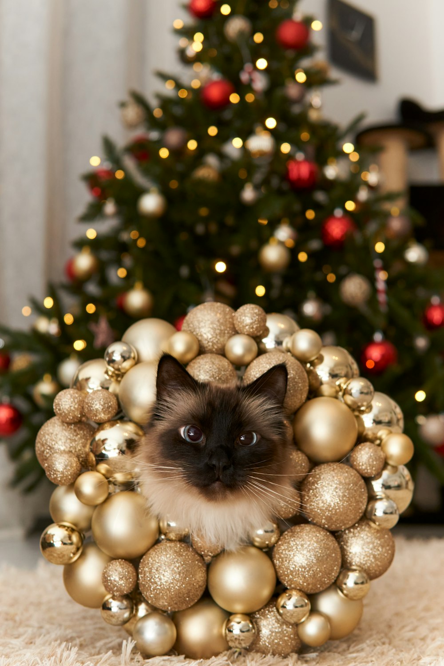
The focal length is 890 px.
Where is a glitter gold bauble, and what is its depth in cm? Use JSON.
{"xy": [307, 558], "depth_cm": 77.1}
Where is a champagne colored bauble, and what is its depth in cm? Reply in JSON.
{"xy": [325, 430], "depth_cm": 80.5}
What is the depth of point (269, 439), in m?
0.77
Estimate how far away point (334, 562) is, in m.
0.78
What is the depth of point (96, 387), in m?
0.84
